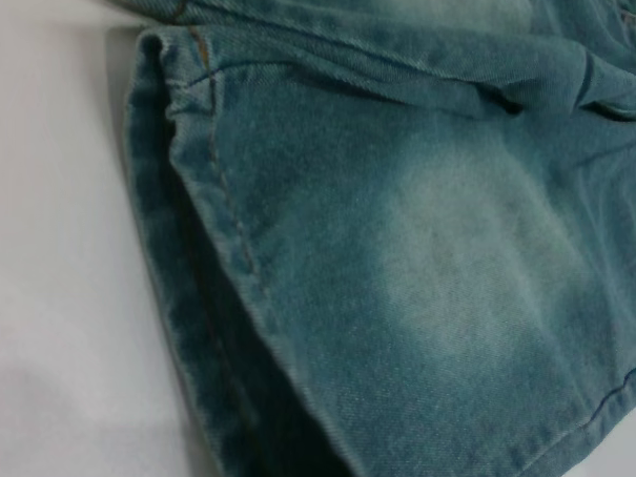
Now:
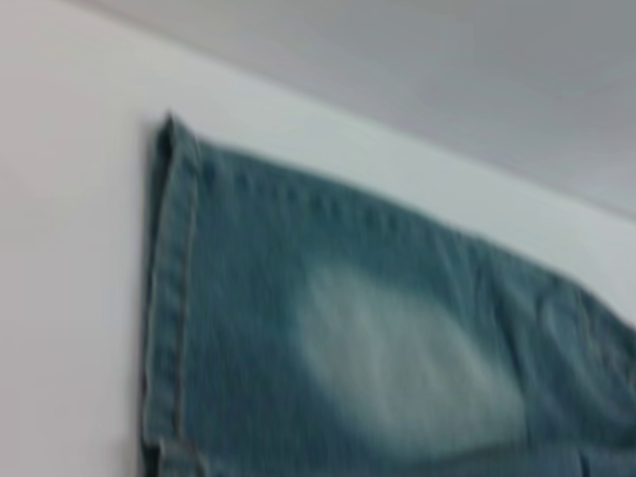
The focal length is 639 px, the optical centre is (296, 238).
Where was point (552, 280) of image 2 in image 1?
out of view
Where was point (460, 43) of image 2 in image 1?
out of view
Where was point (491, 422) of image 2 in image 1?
[495, 17]
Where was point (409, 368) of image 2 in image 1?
out of view
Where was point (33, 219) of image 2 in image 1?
out of view
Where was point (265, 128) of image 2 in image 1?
out of view
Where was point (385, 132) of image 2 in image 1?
out of view
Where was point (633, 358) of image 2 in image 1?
[632, 3]
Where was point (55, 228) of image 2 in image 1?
out of view
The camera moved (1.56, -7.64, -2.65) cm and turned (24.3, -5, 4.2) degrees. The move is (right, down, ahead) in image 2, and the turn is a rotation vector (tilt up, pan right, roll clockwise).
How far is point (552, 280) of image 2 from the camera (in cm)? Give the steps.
In image 1: out of view, so can't triangulate
Estimated depth ≈ 46.6 cm
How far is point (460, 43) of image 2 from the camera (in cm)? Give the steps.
In image 1: out of view, so can't triangulate
Estimated depth ≈ 39.7 cm
